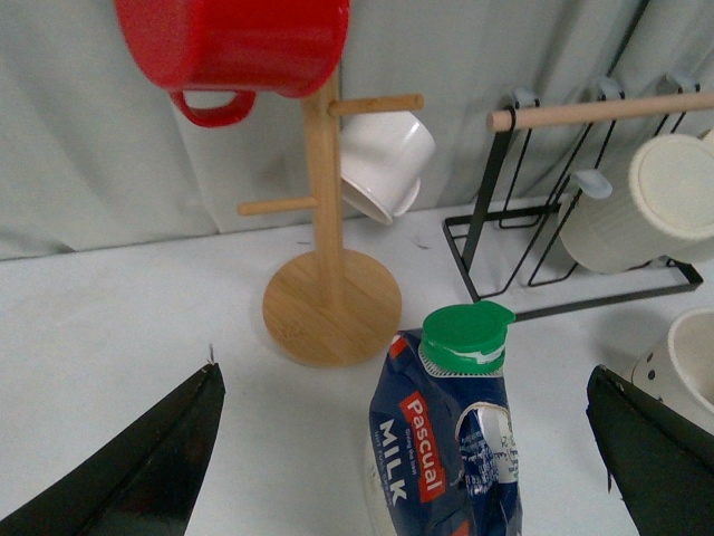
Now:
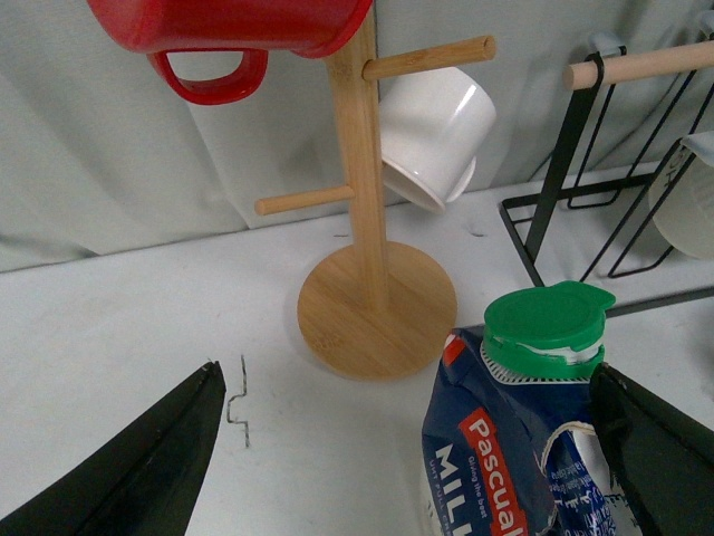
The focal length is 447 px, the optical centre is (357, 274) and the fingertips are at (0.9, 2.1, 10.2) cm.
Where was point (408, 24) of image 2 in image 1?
[367, 69]
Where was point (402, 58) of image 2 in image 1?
[358, 102]
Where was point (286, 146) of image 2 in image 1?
[259, 161]
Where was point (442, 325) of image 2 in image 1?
[389, 322]
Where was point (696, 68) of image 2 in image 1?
[591, 121]
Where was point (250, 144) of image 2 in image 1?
[229, 158]
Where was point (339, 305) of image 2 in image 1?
[300, 302]
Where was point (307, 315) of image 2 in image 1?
[271, 310]
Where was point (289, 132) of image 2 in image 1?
[263, 149]
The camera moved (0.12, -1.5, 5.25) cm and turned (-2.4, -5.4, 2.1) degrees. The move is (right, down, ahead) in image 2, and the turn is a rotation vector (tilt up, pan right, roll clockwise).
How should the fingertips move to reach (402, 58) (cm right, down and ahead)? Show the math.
In image 1: (358, 102)
Lens distortion: small
Without the rotation = (358, 102) rotated by (2.4, 5.4, -2.1) degrees = (394, 79)
Shift in y = 79 - 58 = 21 px
Pixels from centre = 79 - 274 = -195 px
Depth = (focal length * move down - pixels from centre * move ahead) / shift = (447 * (-1.5) - (-195) * 5.25) / 21 = (-670.5 - (-1023.75)) / 21 = 353.25 / 21 = 16.8 cm
Right of the camera = (x - centre x) * depth / focal length = (402 - 357) * 16.8 / 447 = 1.7 cm
Down from the camera = (y - centre y) * depth / focal length = (58 - 274) * 16.8 / 447 = -8.1 cm
From the fingertips = (right, down, depth) - fingertips = (1.7, -8.1, 16.8) - (0.9, 2.1, 10.2) = (0.8, -10.2, 6.6) cm
Between the fingers? no
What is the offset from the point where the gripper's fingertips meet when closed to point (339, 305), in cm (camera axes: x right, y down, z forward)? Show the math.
In image 1: (300, 302)
Lens distortion: small
Without the rotation = (300, 302) rotated by (2.4, 5.4, -2.1) degrees = (343, 284)
Shift in y = 284 - 305 = -21 px
Pixels from centre = 284 - 274 = 10 px
Depth = (focal length * move down - pixels from centre * move ahead) / shift = (447 * (-1.5) - 10 * 5.25) / (-21) = (-670.5 - 52.5) / (-21) = -723 / (-21) = 34.4 cm
Right of the camera = (x - centre x) * depth / focal length = (339 - 357) * 34.4 / 447 = -1.4 cm
Down from the camera = (y - centre y) * depth / focal length = (305 - 274) * 34.4 / 447 = 2.4 cm
From the fingertips = (right, down, depth) - fingertips = (-1.4, 2.4, 34.4) - (0.9, 2.1, 10.2) = (-2.3, 0.3, 24.2) cm
Between the fingers? no
